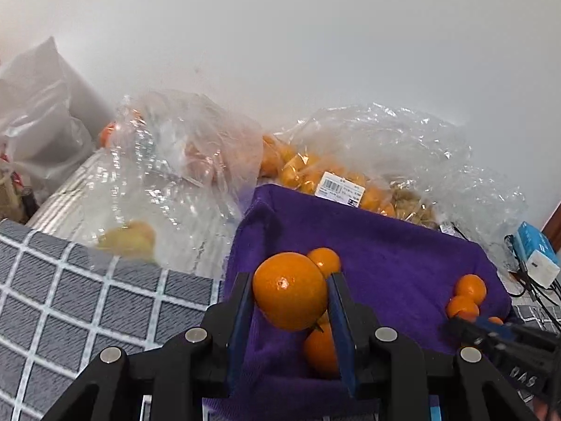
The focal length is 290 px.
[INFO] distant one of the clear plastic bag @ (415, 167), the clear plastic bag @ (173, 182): The clear plastic bag @ (415, 167).
